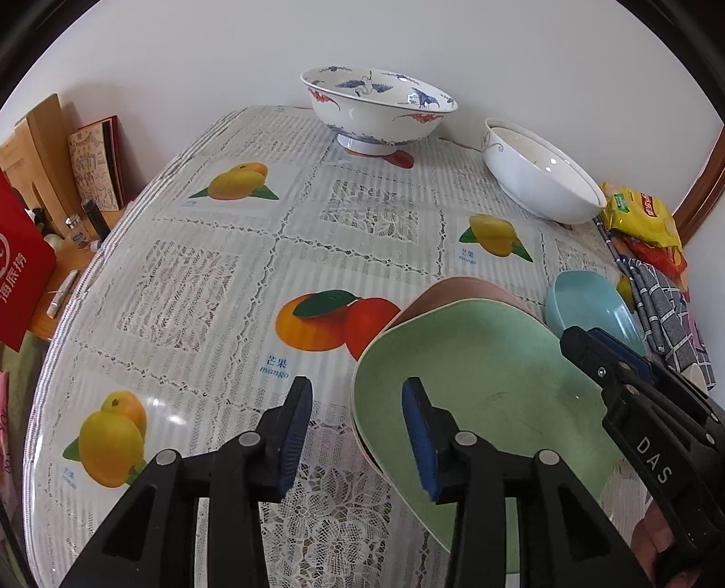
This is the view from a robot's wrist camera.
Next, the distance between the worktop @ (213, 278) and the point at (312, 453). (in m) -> Looks like 0.13 m.
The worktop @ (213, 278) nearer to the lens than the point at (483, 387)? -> No.
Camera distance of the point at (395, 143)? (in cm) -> I'd say 27 cm.
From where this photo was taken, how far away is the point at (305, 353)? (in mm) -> 161 mm, roughly.
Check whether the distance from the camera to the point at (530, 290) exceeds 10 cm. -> Yes.
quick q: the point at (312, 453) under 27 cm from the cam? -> Yes.
